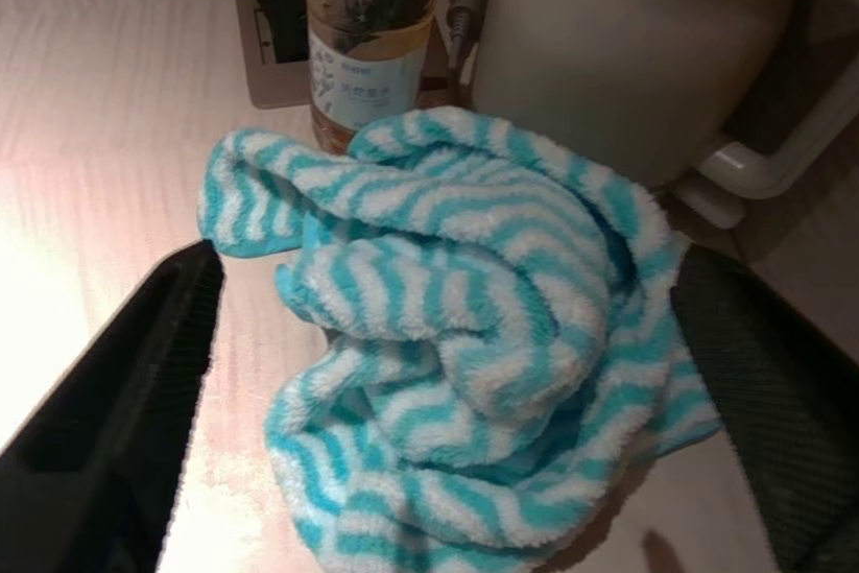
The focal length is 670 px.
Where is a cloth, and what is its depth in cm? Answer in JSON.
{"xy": [458, 353], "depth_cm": 24.7}
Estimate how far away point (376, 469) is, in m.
0.284
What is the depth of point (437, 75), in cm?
44.7
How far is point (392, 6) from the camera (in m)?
0.317
